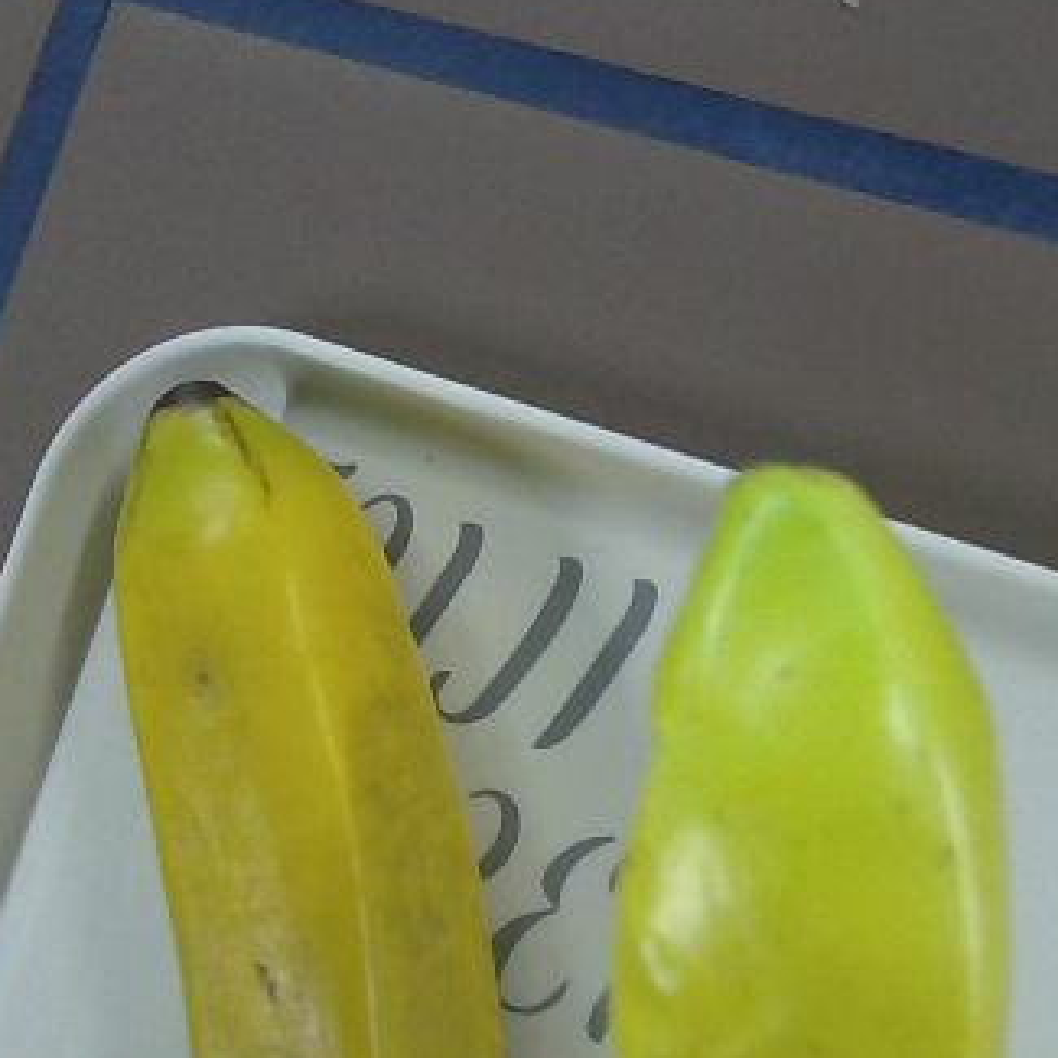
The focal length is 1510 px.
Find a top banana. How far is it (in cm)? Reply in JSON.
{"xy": [301, 792], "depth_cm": 19.4}
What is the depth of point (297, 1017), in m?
0.19
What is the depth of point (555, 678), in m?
0.23
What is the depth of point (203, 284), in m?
0.25
